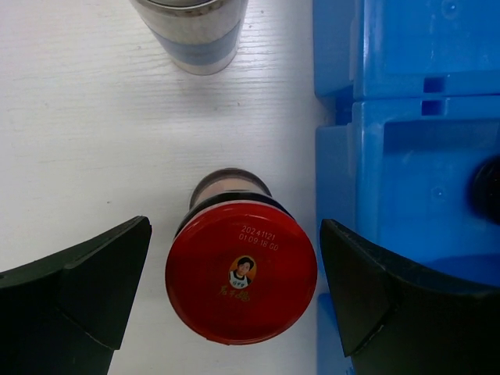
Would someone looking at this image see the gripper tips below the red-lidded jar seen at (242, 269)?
No.
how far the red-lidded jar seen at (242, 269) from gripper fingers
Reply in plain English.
Distance from the claw tips to the red-lidded jar seen at (242, 269) is estimated at 2.7 cm.
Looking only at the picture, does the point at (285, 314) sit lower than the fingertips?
Yes.
